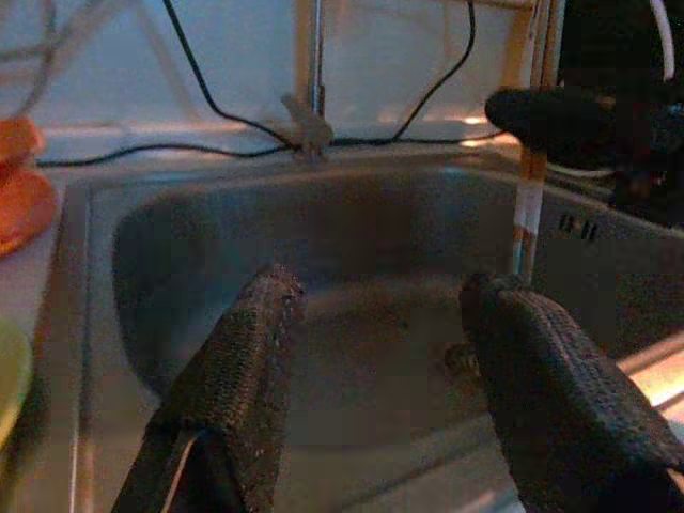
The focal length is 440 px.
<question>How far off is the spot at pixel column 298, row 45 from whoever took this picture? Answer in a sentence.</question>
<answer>From where the picture was taken, the spot at pixel column 298, row 45 is about 495 mm away.</answer>
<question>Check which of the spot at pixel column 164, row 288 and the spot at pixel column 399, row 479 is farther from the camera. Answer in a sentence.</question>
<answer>Between the spot at pixel column 164, row 288 and the spot at pixel column 399, row 479, the greater distance from the camera belongs to the spot at pixel column 164, row 288.</answer>
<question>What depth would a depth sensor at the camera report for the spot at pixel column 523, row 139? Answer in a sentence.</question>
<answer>Seen from the camera, the spot at pixel column 523, row 139 lies at a depth of 222 mm.</answer>
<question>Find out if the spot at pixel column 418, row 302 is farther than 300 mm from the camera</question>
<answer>Yes.</answer>
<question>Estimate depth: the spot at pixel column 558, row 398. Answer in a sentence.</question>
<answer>Judging by eye, the spot at pixel column 558, row 398 is 64 mm from the camera.</answer>
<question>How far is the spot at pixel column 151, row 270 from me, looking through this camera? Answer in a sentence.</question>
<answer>The spot at pixel column 151, row 270 appears at a camera distance of 382 mm.</answer>
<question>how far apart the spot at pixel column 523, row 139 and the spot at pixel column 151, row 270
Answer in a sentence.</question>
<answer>The segment joining the spot at pixel column 523, row 139 and the spot at pixel column 151, row 270 has a length of 314 mm.</answer>
